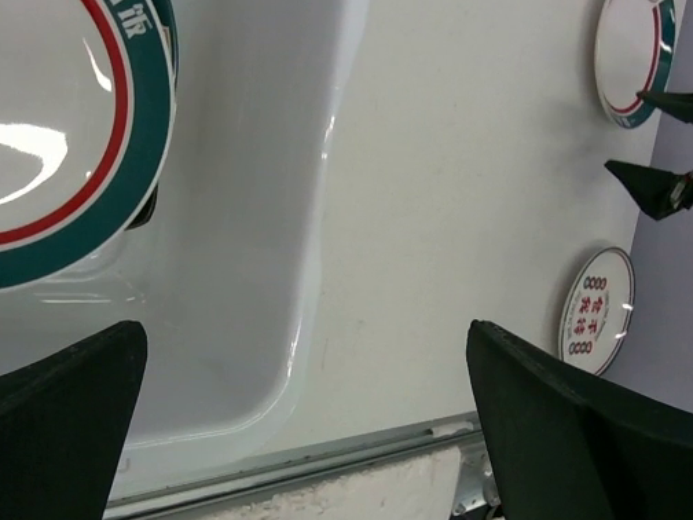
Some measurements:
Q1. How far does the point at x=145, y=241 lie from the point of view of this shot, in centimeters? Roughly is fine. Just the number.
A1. 35

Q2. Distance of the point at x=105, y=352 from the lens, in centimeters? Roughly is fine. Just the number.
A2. 12

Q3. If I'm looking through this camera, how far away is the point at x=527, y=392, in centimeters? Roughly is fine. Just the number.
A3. 11

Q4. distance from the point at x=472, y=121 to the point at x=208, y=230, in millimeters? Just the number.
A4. 313

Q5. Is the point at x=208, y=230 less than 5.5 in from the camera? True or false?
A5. False.

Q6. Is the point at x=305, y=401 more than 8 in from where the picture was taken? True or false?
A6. True.

